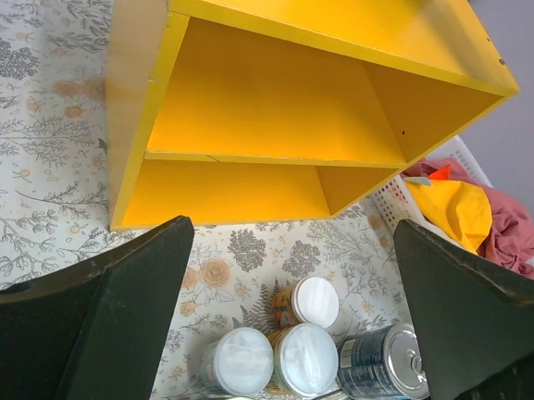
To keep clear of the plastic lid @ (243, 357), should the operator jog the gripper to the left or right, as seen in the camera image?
right
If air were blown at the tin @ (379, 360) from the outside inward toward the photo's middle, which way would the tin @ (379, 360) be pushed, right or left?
left
